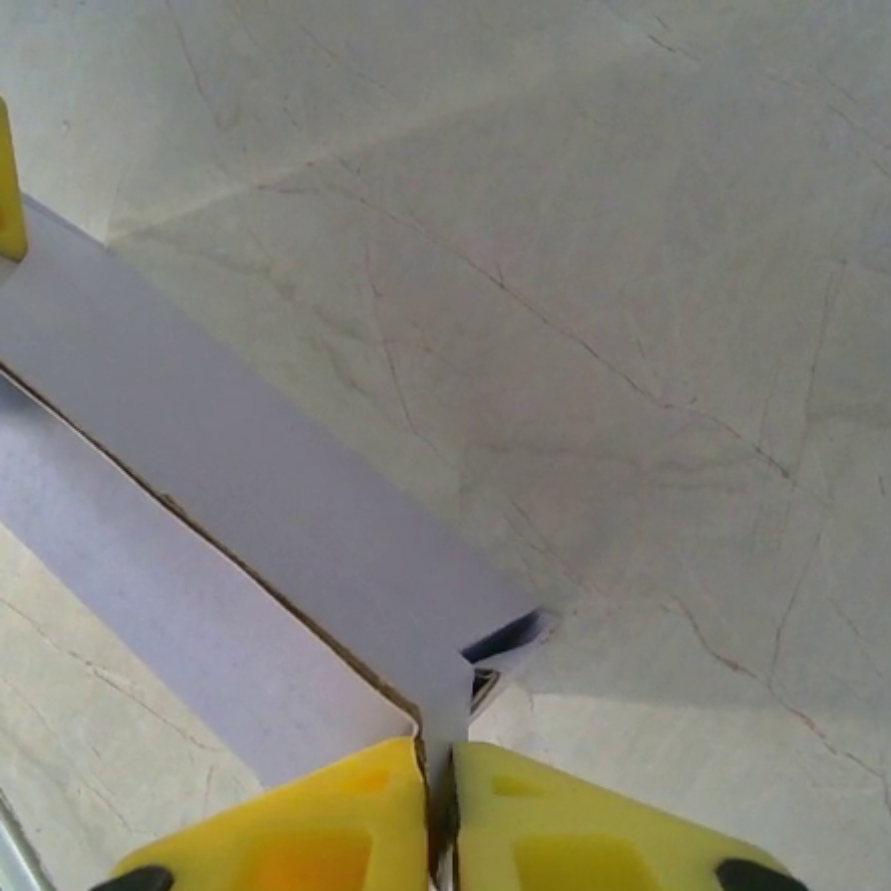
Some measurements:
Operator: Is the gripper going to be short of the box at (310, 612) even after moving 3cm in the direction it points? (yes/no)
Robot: no
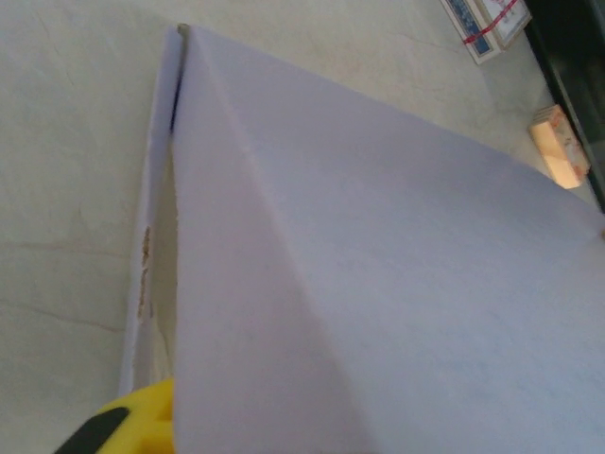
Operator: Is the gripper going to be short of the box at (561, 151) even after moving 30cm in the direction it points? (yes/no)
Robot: no
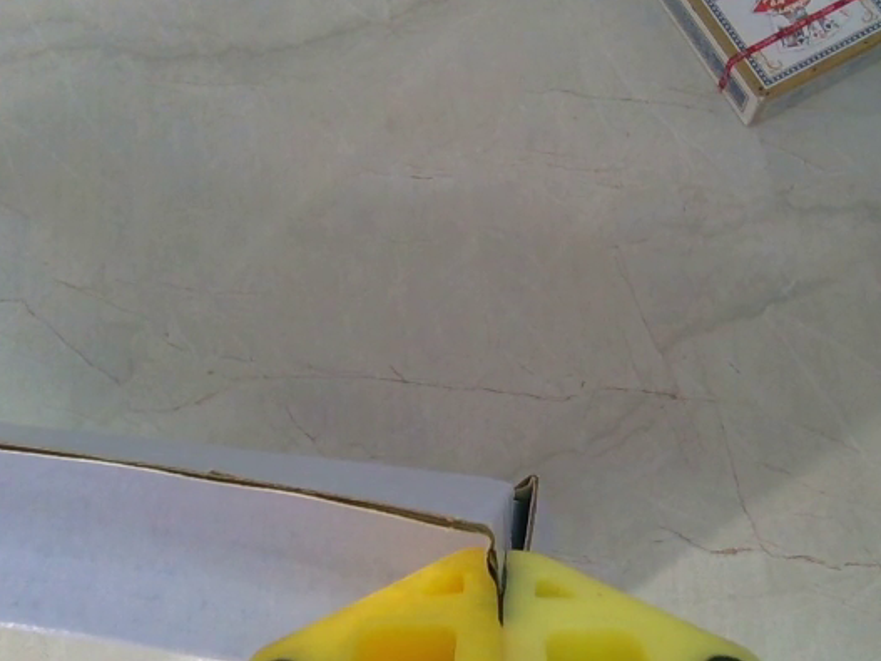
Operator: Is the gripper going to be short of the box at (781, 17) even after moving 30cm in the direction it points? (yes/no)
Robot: no
